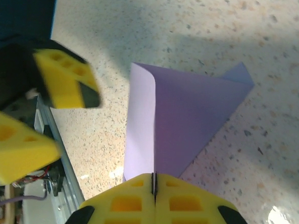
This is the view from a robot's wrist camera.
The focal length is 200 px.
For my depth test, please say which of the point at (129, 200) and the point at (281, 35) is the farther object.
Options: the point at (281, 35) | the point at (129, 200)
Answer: the point at (281, 35)
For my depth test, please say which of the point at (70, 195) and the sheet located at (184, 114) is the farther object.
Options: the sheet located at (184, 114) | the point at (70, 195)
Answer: the point at (70, 195)
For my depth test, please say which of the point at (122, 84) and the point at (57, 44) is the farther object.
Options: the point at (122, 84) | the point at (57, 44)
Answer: the point at (122, 84)
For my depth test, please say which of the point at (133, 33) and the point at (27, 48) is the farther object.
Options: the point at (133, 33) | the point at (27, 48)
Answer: the point at (133, 33)
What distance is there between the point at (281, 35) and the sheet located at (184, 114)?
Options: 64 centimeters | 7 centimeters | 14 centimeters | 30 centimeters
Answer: 7 centimeters
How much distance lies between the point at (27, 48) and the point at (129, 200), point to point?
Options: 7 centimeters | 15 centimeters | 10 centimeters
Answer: 15 centimeters
